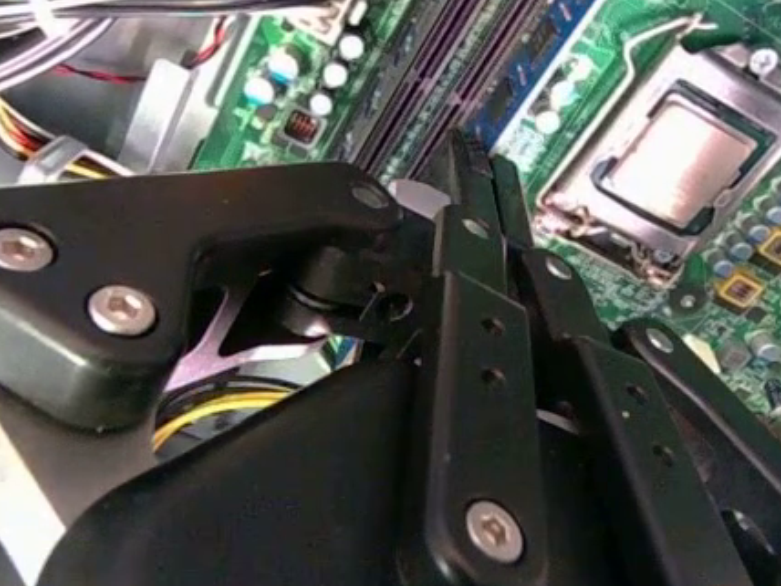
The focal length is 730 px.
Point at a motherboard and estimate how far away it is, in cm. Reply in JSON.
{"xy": [719, 31], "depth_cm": 18.5}
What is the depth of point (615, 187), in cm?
20.5
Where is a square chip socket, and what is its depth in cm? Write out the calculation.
Location: (676, 152)
Edges: (590, 251), (747, 71)
Span in pixels = √((747 − 590)² + (251 − 71)²) = 239 px
True span ≈ 6.7 cm
Depth = focal length × true span ÷ span in pixels = 730 × 6.7 ÷ 239 = 20.5 cm
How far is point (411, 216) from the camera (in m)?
0.132
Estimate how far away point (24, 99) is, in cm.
21.8
